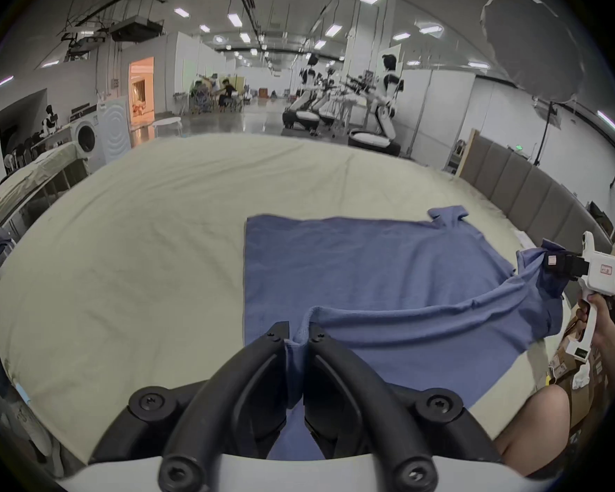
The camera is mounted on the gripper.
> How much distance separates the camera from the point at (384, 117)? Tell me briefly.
In camera coordinates, the point at (384, 117) has a depth of 215.0 centimetres.
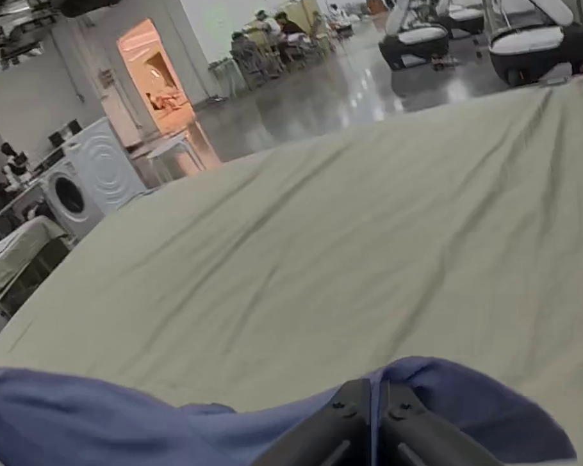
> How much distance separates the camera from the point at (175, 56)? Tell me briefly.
In camera coordinates, the point at (175, 56) has a depth of 702.1 centimetres.
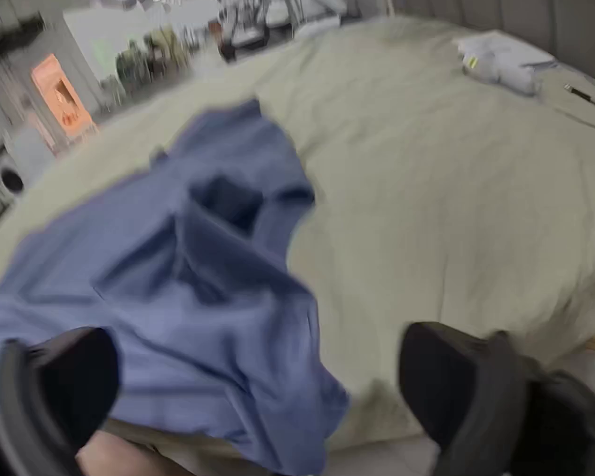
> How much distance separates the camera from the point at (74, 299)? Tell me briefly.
In camera coordinates, the point at (74, 299) has a depth of 21.8 centimetres.
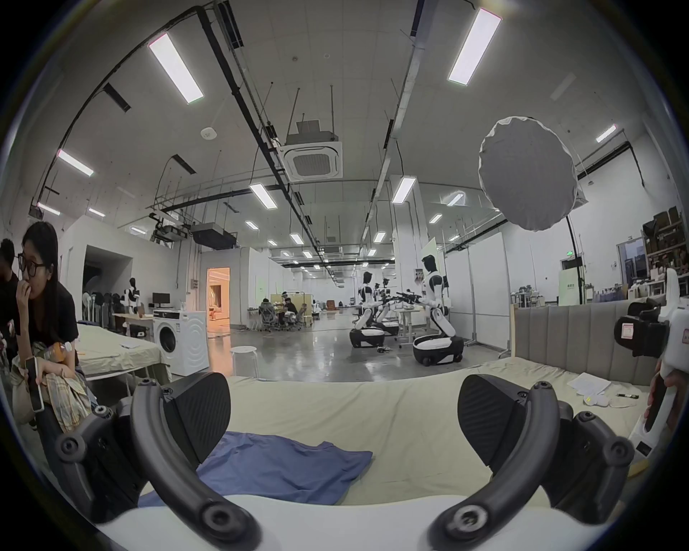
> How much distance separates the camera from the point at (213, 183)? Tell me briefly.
In camera coordinates, the point at (213, 183) has a depth of 592.1 centimetres.
